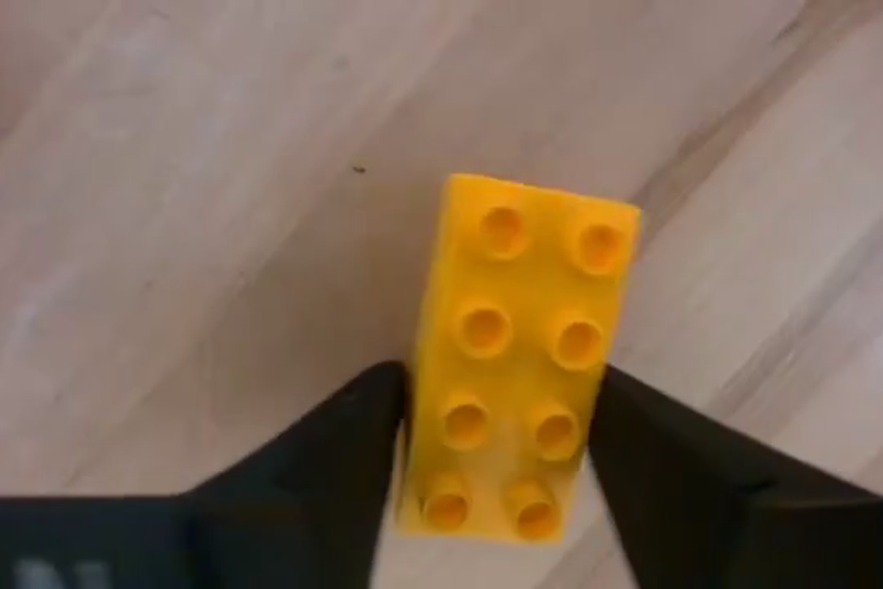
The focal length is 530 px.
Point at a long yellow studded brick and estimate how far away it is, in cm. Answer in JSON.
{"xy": [522, 354], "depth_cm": 8.6}
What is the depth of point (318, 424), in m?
0.077
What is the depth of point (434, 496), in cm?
8.6
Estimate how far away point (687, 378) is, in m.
0.115
